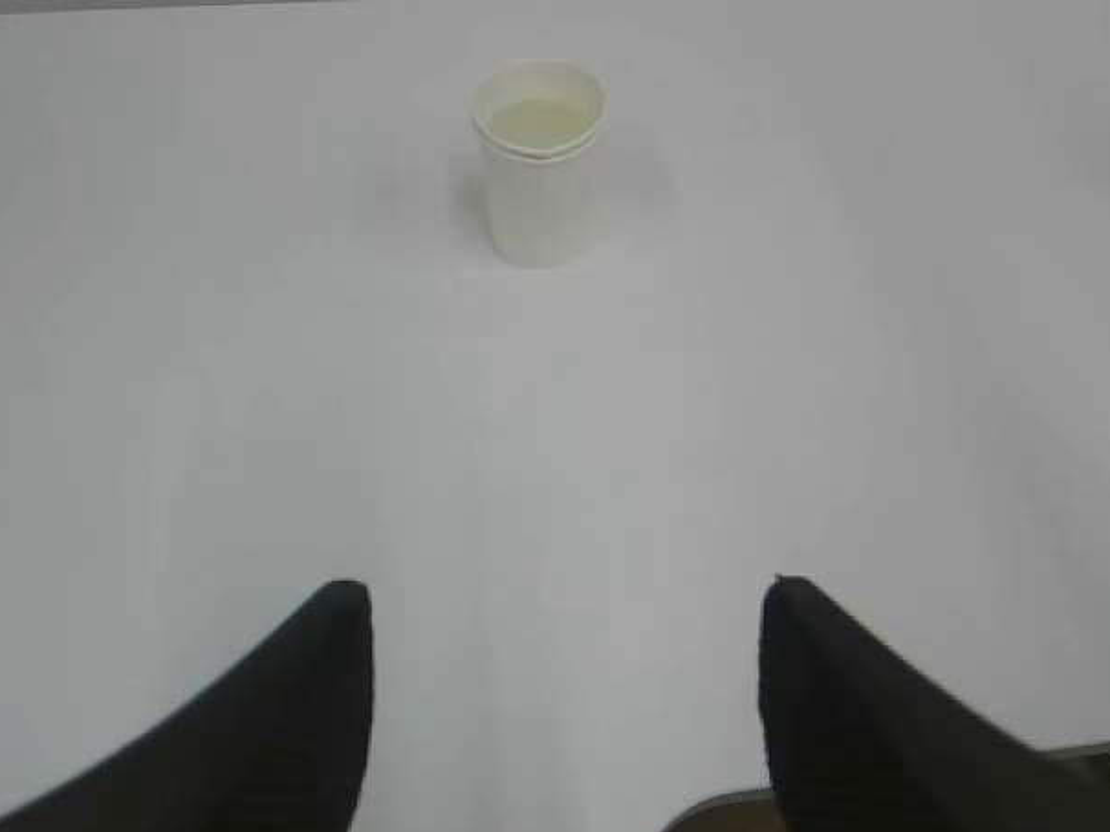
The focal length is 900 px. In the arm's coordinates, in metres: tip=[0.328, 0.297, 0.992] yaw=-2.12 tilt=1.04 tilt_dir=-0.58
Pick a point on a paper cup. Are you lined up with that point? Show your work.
Paper cup: pixel (541, 162)
Where the gripper would land if it went straight down: below the image
Gap right in the image: about -0.003 m
Gap up in the image: about 0.305 m
Image right, in the arm's axes = (cos(yaw), sin(yaw)) = (cos(-2.12), sin(-2.12)) = (-0.522, -0.853)
Image up, in the arm's axes = (-sin(yaw), cos(yaw)) = (0.853, -0.522)
Move = gap right * image right + gap up * image up = -0.003 * (-0.522, -0.853) + 0.305 * (0.853, -0.522) = (0.262, -0.157) m
New position = tip + move = (0.328, 0.297) + (0.262, -0.157) = (0.590, 0.140) m
Length of the move = sqrt(0.262^2 + (-0.157)^2) = 0.305 m
Lined up (within 0.02 m)? 0.305 >= 0.02, so no
